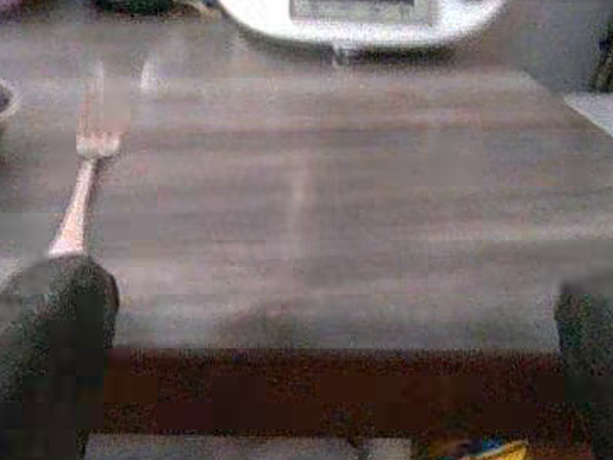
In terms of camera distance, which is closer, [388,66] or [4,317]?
[4,317]

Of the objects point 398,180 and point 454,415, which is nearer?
point 454,415

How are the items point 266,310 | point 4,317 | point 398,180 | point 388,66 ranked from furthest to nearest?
1. point 388,66
2. point 398,180
3. point 266,310
4. point 4,317

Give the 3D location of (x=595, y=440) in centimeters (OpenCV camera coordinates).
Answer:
(3.9, 2.9, 9.4)

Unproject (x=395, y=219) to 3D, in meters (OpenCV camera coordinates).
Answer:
(0.040, -0.005, 0.314)

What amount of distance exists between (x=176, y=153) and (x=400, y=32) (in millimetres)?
284

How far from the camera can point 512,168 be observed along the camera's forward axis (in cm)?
38.5

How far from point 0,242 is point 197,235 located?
0.081 metres

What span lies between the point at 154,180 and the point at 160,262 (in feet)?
0.278

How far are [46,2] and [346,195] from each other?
23.59 inches

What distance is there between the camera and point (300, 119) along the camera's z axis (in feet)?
1.452

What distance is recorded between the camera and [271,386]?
25.0cm

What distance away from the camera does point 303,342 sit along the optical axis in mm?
245

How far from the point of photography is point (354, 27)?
0.583 metres

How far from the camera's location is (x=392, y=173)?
36.6 cm

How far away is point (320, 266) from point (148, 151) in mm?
148

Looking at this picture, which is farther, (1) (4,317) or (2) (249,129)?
(2) (249,129)

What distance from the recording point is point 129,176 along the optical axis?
0.340 m

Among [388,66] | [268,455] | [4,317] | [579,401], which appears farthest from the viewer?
[268,455]

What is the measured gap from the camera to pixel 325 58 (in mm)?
605

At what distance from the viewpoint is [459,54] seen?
0.642 meters

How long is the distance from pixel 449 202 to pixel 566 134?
0.156m

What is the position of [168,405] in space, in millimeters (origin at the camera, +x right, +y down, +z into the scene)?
(-52, 66, 251)
